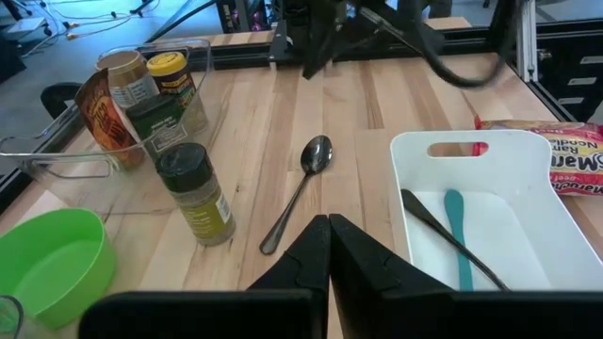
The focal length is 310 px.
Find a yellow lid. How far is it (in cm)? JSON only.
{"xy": [166, 62], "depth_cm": 38.8}
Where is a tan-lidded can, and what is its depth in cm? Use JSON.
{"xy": [133, 88], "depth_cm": 40.5}
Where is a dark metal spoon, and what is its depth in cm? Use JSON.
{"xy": [317, 153], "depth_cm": 38.1}
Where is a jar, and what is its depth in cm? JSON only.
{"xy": [183, 165], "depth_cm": 26.0}
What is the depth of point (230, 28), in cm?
235.8
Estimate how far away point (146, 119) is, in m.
0.361
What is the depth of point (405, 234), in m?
0.216
